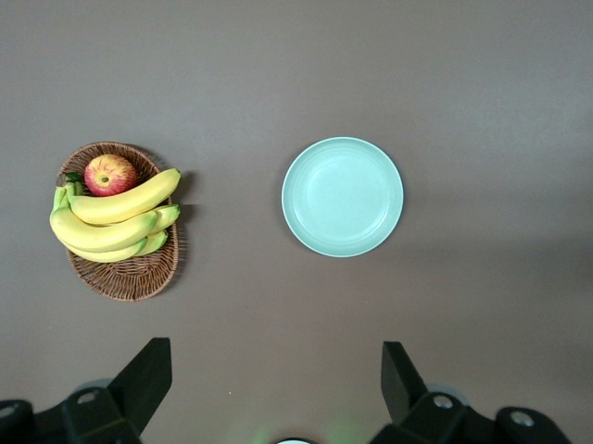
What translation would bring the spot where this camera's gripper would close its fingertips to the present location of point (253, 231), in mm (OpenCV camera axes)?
(-71, -52, 472)

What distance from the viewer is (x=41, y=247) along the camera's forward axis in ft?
2.194

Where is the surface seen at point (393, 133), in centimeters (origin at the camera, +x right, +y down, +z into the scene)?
(15.4, -15.2, 58.8)

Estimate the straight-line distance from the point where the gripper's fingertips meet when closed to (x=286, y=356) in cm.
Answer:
54.9

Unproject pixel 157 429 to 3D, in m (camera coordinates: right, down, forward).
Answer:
(-0.293, 0.420, 0.732)

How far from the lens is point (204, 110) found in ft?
1.970

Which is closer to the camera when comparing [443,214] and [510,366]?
[443,214]

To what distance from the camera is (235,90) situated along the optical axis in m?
0.591

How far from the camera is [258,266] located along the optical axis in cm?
64.9

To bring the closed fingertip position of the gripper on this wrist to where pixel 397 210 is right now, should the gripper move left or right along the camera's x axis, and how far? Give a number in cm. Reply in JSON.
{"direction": "right", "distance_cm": 17.1}

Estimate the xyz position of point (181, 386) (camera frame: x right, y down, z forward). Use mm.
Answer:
(-235, 318, 708)

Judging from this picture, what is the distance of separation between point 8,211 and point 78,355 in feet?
1.004

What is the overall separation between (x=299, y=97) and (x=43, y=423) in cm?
55.9

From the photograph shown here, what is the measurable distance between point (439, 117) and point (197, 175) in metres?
0.415

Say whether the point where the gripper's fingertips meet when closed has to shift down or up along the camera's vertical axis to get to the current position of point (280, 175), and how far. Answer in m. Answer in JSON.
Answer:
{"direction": "up", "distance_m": 0.149}

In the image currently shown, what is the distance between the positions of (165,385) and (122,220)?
471mm

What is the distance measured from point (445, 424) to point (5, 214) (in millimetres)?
815

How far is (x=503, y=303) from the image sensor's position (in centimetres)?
63.2

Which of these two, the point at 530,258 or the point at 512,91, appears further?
the point at 530,258

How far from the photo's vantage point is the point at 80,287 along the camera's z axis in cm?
68.0

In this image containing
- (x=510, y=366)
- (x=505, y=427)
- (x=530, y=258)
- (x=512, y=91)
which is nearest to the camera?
(x=505, y=427)

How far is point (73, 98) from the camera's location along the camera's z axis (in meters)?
0.609

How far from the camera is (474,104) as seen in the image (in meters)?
0.572

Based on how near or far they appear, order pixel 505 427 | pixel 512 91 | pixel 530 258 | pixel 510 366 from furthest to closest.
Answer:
pixel 510 366
pixel 530 258
pixel 512 91
pixel 505 427

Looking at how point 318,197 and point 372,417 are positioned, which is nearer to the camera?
point 318,197

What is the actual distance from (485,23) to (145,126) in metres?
0.571

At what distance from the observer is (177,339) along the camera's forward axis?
68.8 centimetres
